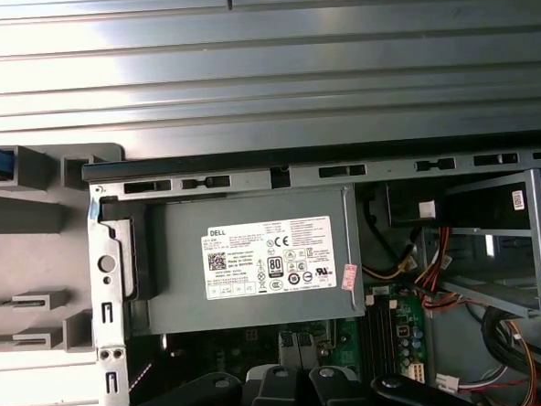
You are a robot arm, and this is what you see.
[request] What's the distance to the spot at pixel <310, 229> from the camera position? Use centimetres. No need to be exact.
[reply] 22 cm
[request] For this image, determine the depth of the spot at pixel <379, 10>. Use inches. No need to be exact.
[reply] 15 in
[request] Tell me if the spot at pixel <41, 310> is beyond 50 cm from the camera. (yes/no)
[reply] no
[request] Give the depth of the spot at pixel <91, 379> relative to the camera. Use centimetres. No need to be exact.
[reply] 36 cm
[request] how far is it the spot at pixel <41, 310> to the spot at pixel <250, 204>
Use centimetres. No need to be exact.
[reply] 26 cm
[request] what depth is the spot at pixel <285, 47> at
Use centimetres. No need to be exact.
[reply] 38 cm
